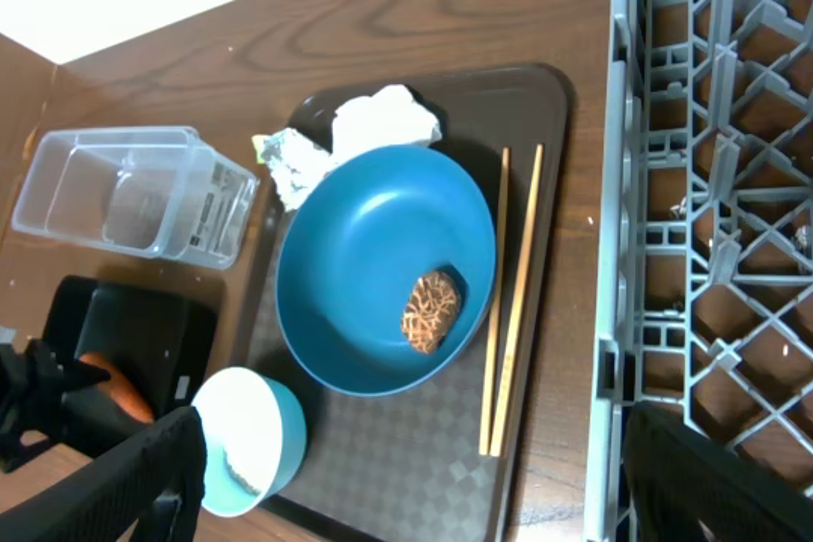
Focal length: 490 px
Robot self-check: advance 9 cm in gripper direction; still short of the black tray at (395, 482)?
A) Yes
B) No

A

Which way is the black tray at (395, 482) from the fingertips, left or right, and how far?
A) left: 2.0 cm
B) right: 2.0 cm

A

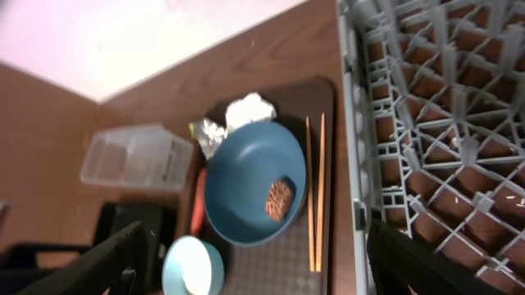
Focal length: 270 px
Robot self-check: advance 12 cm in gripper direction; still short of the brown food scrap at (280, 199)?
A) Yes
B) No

A

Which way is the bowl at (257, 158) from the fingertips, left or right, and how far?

left: 0.7 cm

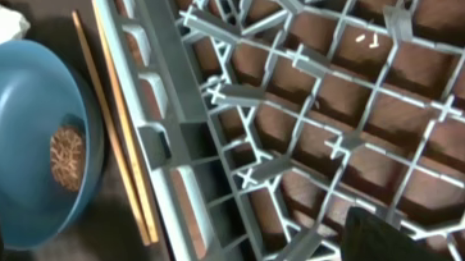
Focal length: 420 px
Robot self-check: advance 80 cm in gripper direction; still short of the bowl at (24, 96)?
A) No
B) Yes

A

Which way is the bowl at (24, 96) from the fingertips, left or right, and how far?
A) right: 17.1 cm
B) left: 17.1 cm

B

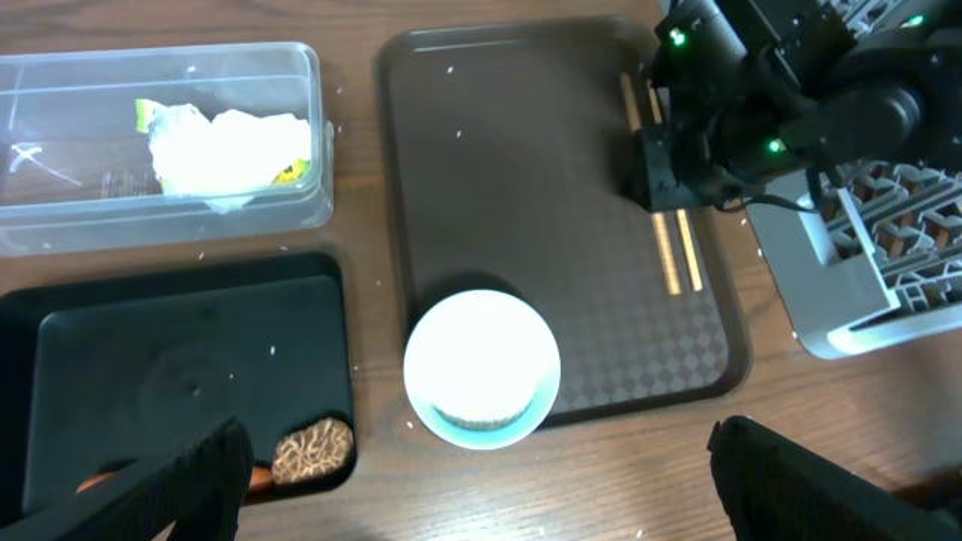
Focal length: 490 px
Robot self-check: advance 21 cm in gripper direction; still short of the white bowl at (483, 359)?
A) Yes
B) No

A

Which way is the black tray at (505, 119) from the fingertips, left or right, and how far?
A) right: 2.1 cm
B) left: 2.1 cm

A

